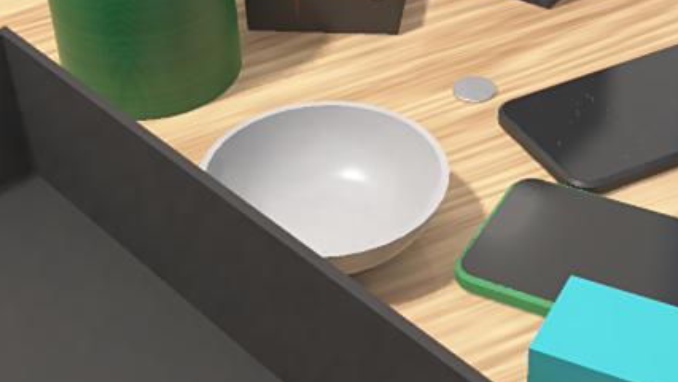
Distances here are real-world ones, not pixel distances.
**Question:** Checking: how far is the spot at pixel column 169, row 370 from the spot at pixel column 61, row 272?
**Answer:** They're about 7.5 centimeters apart.

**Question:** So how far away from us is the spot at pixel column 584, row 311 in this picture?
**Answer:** It's 49.4 centimeters away.

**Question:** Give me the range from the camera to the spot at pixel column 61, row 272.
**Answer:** Close to 56.9 centimeters.

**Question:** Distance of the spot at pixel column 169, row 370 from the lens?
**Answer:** Around 52.4 centimeters.

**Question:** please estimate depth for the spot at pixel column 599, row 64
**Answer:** The depth is 67.1 centimeters.

